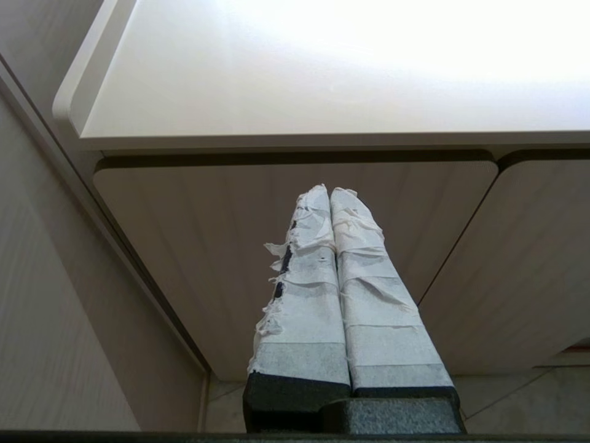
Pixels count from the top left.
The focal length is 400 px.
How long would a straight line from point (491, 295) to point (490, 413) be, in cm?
~62.1 cm
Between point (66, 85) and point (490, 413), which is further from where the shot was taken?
Point (490, 413)
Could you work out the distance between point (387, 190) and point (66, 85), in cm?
~32.6 cm
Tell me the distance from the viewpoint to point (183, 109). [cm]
~38.8 cm
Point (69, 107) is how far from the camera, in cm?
~34.7 cm
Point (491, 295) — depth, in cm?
~66.6 cm
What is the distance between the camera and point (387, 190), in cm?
~43.6 cm
